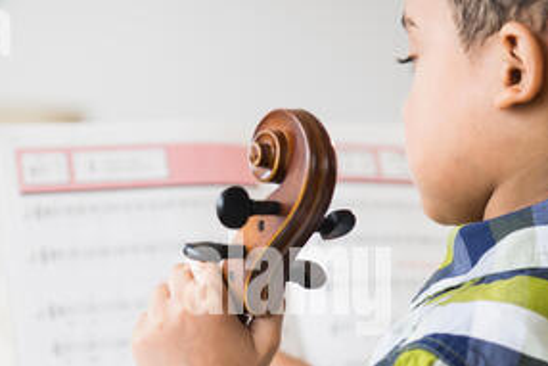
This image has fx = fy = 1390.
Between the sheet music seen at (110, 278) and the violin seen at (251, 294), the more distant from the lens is the sheet music.
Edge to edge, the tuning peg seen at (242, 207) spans 2 cm.
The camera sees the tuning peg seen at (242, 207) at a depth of 84 cm.
